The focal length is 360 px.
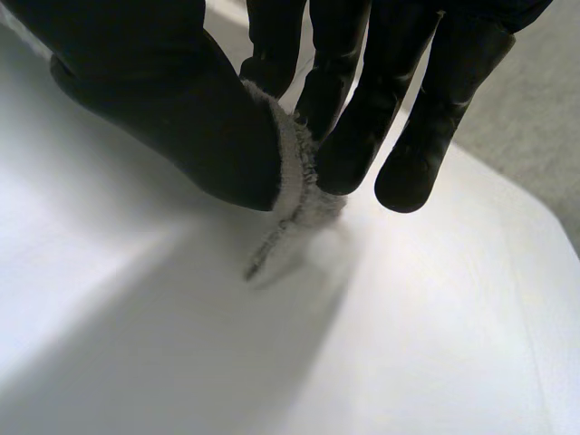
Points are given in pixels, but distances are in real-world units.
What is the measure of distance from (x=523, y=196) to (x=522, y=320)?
35.3 centimetres

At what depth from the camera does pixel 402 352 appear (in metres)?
0.194

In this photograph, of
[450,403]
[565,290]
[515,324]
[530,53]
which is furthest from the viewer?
[530,53]

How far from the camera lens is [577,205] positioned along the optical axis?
0.569m

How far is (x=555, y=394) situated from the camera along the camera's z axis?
23.1 centimetres

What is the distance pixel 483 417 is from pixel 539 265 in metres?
0.249

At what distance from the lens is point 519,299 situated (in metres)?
0.296

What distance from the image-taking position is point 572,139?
1.748 feet

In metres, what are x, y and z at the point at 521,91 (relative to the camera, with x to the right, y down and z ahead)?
(0.352, -0.184, 0.530)

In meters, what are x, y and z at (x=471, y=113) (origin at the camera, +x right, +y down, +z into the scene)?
(0.295, -0.161, 0.567)

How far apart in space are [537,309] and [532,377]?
0.090m

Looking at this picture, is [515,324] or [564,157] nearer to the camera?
[515,324]

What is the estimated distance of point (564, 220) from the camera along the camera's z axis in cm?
58.5

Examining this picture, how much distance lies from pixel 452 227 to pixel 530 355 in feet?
0.401

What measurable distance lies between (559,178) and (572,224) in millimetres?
86

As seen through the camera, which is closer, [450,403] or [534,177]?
[450,403]

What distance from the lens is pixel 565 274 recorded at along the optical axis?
0.393m

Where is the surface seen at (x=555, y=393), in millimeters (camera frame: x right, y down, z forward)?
(176, 118, 232)

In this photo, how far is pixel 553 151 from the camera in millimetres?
549

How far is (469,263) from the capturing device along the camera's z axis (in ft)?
0.979

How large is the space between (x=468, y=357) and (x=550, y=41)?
19.68 inches

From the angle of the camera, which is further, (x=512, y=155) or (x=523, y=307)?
(x=512, y=155)

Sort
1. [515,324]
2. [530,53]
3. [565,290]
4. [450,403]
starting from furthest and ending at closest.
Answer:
[530,53] → [565,290] → [515,324] → [450,403]
